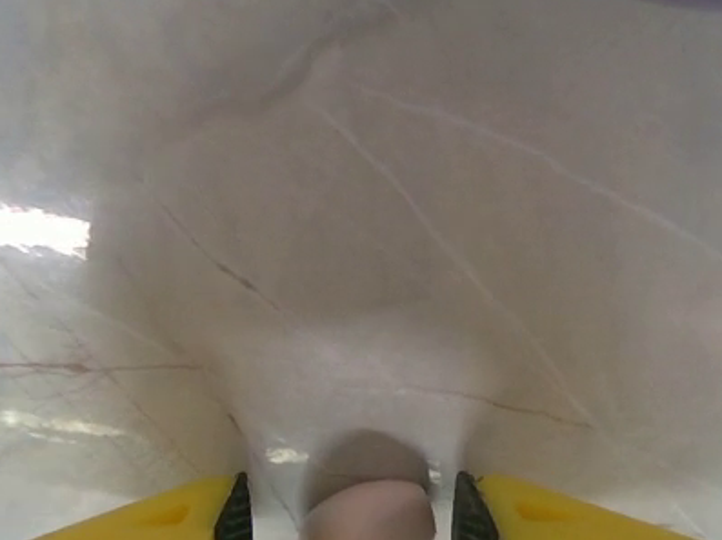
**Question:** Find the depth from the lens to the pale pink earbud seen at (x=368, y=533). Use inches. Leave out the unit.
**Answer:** 3.5

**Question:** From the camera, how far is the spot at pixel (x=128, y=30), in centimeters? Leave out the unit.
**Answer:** 6.2

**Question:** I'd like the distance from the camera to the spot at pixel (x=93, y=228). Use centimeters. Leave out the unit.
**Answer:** 7.3

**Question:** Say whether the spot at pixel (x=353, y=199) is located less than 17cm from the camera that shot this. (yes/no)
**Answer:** yes

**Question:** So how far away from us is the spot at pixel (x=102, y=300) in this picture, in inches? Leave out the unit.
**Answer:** 3.1

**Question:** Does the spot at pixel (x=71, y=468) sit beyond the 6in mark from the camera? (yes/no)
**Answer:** no

